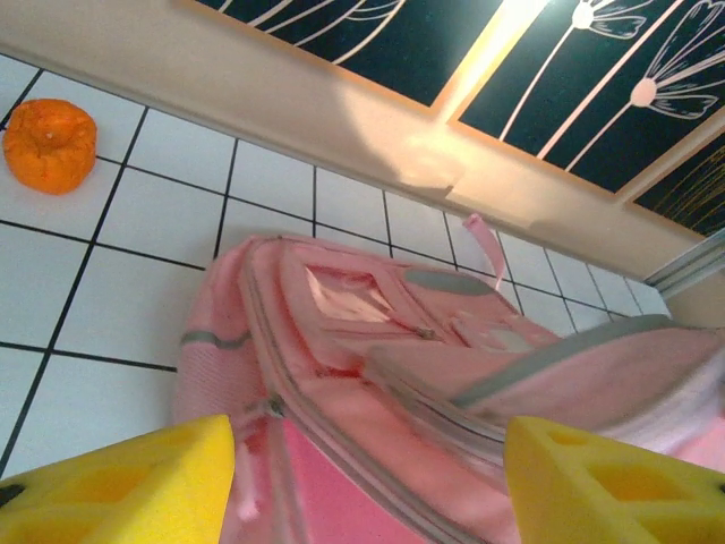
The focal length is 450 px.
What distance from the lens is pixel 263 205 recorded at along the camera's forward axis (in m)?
0.49

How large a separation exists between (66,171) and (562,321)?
0.61m

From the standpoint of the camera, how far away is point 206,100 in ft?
1.73

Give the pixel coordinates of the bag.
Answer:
(374, 363)

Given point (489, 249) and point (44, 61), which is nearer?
point (44, 61)

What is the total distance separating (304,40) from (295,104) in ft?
0.25

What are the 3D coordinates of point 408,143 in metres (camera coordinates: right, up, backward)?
(0.064, 0.175, -0.596)

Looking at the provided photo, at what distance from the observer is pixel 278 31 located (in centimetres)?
47.5

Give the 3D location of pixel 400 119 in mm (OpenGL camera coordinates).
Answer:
(51, 196, -567)

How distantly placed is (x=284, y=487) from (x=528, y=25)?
1.682 ft

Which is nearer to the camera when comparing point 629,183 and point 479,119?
point 479,119

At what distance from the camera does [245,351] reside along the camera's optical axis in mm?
334

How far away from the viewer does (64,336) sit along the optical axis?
0.32 meters

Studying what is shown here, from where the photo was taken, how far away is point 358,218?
550mm

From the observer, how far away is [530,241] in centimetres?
73.3

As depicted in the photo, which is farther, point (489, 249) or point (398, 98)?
point (489, 249)

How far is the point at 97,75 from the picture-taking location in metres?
0.49

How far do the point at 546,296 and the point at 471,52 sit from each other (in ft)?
1.15
